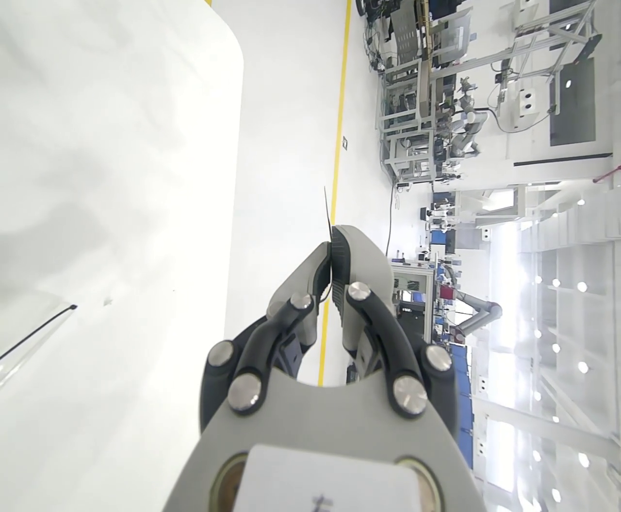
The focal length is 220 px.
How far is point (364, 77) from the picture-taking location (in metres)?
2.96

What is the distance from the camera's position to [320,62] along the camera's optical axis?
201.4 cm

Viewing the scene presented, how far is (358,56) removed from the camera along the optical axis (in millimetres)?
2770

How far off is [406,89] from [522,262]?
4798 millimetres

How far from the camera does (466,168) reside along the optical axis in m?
4.67

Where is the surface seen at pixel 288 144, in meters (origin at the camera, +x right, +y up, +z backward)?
(-0.315, 0.738, -1.667)

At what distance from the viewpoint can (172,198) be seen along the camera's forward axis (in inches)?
14.07

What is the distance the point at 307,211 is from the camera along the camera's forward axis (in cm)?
191.9

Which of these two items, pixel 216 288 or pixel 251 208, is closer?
pixel 216 288

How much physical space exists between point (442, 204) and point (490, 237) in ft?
4.60

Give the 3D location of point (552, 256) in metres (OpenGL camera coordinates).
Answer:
(5.046, -0.389, -4.876)

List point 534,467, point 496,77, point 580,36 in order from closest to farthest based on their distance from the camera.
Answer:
point 580,36 → point 496,77 → point 534,467

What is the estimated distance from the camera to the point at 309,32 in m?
1.85

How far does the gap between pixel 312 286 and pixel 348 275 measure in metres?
0.02

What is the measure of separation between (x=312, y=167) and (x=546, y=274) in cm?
608.6

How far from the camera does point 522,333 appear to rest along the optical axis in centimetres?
504.2

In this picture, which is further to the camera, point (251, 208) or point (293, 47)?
point (293, 47)

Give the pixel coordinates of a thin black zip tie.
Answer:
(326, 209)
